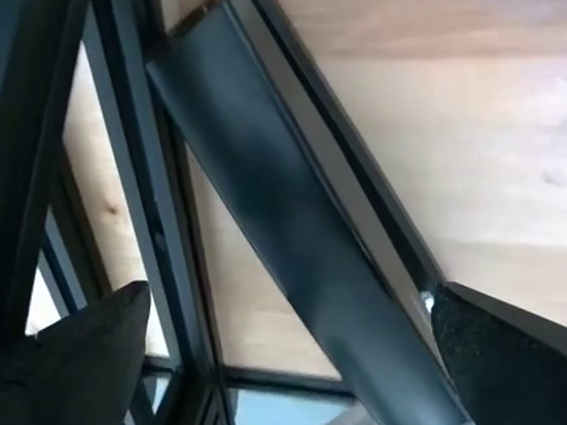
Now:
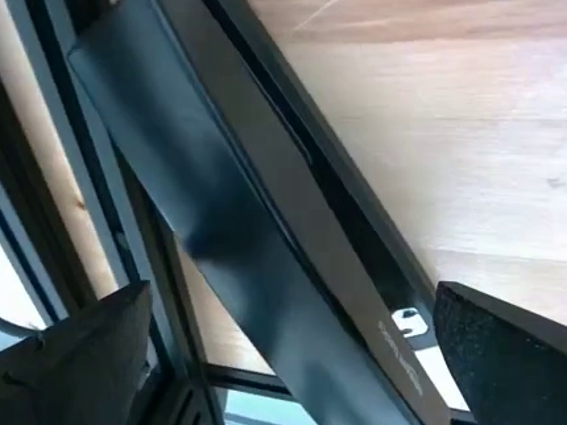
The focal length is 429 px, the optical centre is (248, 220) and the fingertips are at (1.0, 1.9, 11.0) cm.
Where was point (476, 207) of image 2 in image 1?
[480, 200]
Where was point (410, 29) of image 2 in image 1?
[429, 47]
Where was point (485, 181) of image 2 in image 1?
[488, 177]
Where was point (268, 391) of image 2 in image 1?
[279, 388]
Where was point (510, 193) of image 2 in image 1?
[510, 187]
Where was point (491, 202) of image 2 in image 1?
[492, 195]
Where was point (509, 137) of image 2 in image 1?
[509, 140]
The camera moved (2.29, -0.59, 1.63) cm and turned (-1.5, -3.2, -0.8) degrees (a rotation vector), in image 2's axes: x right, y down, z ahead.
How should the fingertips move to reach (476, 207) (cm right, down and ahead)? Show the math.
In image 1: (480, 200)
Lens distortion: small
Corrected for the turn = (480, 200) rotated by (1.5, 3.2, 0.8) degrees = (513, 191)
Shift in x = 513 − 476 = 37 px
Pixels from centre = 513 − 248 = 265 px
Depth = (focal length × move right − pixels from centre × move ahead) / shift = (429 × 2.29 − 265 × 1.63) / 37 = (982.41 − 431.95) / 37 = 550.46 / 37 = 14.9 cm
Right of the camera = (x − centre x) × depth / focal length = (476 − 248) × 14.9 / 429 = 7.9 cm
Down from the camera = (y − centre y) × depth / focal length = (207 − 220) × 14.9 / 429 = -0.5 cm
Offset = (right, down, depth) − fingertips = (7.9, -0.5, 14.9) − (1.0, 1.9, 11.0) = (6.9, -2.4, 3.9) cm
Between the fingers? no
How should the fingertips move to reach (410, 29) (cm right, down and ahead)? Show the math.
In image 1: (429, 47)
Lens distortion: small
Corrected for the turn = (429, 47) rotated by (1.5, 3.2, 0.8) degrees = (463, 32)
Shift in x = 463 − 410 = 53 px
Pixels from centre = 463 − 248 = 215 px
Depth = (focal length × move right − pixels from centre × move ahead) / shift = (429 × 2.29 − 215 × 1.63) / 53 = (982.41 − 350.45) / 53 = 631.96 / 53 = 11.9 cm
Right of the camera = (x − centre x) × depth / focal length = (410 − 248) × 11.9 / 429 = 4.5 cm
Down from the camera = (y − centre y) × depth / focal length = (29 − 220) × 11.9 / 429 = -5.3 cm
Offset = (right, down, depth) − fingertips = (4.5, -5.3, 11.9) − (1.0, 1.9, 11.0) = (3.5, -7.2, 0.9) cm
Between the fingers? no
